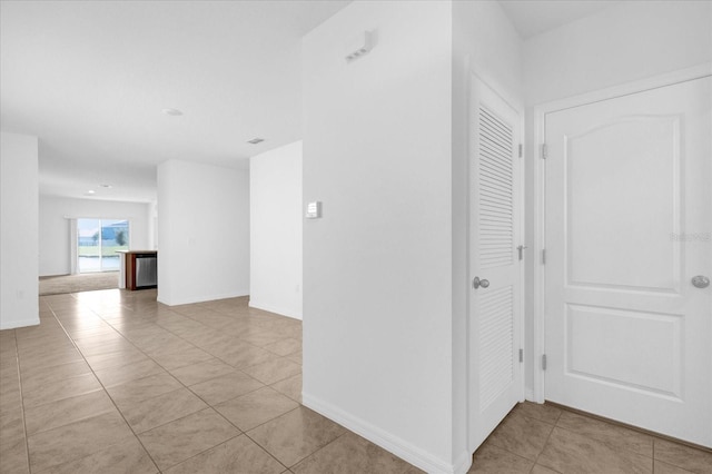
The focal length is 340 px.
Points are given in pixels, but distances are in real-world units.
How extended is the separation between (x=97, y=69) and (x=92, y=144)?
2.95 metres

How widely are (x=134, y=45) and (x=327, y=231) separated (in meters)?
2.07

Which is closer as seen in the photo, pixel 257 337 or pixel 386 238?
pixel 386 238

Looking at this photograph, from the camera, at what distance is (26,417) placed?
7.65ft

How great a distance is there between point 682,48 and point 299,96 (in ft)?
9.85

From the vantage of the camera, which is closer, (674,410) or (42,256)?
(674,410)

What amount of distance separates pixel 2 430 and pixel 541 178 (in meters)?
4.00

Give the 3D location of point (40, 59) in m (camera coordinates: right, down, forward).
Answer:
(-2.55, -1.44, 2.75)

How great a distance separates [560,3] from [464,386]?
2.44 meters

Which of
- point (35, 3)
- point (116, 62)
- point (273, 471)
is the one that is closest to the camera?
point (273, 471)

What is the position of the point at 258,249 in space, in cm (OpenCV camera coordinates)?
(-177, 23, 620)

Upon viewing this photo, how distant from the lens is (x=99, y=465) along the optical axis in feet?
6.03

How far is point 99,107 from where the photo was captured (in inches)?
149

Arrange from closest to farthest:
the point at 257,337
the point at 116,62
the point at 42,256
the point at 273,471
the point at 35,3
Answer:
the point at 273,471, the point at 35,3, the point at 116,62, the point at 257,337, the point at 42,256

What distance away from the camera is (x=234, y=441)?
2.06 metres

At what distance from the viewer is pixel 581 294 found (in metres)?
2.36

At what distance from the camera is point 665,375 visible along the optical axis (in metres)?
2.05

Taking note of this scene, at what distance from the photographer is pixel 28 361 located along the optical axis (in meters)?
3.45

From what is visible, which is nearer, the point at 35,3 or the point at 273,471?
the point at 273,471

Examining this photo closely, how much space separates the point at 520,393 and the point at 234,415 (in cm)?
204

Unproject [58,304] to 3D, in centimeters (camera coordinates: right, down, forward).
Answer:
(-580, 131, 663)

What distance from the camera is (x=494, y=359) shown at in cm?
213

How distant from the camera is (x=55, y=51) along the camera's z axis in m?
2.64
